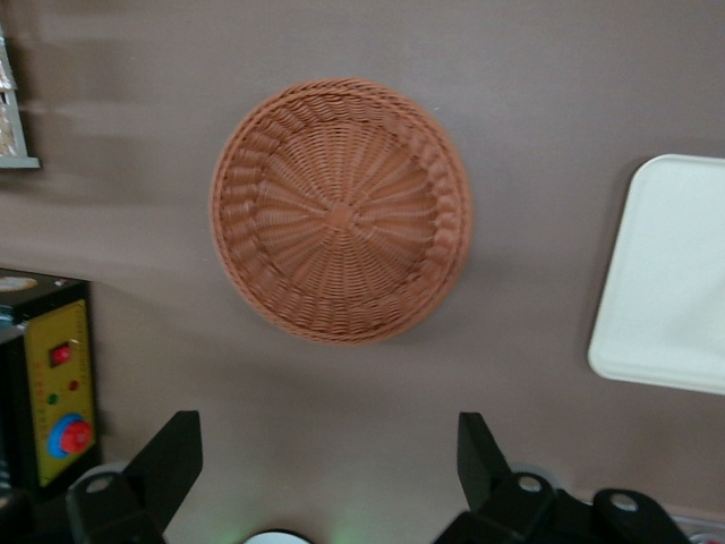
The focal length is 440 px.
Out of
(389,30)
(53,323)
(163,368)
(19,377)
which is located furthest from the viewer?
(163,368)

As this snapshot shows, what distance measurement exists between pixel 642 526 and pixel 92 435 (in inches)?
29.37

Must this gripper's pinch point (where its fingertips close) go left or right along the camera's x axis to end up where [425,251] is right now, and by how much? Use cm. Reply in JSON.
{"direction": "right", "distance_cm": 8.2}

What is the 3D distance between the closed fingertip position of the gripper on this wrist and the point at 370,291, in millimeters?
379

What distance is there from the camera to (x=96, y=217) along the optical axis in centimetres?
58.2

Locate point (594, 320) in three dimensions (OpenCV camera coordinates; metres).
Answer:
(0.277, 0.051, 0.529)

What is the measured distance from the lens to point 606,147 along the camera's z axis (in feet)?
1.575

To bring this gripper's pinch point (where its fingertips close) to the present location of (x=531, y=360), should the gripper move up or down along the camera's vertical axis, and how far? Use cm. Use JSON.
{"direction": "down", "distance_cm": 5.2}

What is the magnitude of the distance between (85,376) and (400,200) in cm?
50.4

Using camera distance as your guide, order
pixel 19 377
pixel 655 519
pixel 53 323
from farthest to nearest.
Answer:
pixel 53 323, pixel 19 377, pixel 655 519

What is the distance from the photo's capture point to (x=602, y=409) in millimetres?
557

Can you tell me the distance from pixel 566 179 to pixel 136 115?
1.709 ft

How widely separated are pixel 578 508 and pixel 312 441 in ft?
1.859

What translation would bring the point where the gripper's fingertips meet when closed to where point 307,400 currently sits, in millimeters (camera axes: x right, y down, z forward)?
(-69, 118, 446)

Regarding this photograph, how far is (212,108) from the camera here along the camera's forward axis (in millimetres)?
526

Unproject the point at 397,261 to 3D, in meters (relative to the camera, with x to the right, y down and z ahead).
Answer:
(0.038, -0.020, 0.530)

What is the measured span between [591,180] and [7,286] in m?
0.717

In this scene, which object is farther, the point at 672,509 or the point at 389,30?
the point at 672,509

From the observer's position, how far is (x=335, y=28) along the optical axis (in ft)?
1.596

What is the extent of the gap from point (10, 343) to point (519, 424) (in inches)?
24.40

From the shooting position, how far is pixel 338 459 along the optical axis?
2.058ft

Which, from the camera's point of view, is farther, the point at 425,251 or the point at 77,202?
the point at 77,202

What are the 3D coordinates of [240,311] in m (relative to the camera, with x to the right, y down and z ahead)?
(-0.167, 0.045, 0.589)

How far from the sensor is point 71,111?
550 millimetres

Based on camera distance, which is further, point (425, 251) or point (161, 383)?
point (161, 383)

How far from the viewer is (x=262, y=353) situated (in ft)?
1.970

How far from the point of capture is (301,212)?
1.747 ft
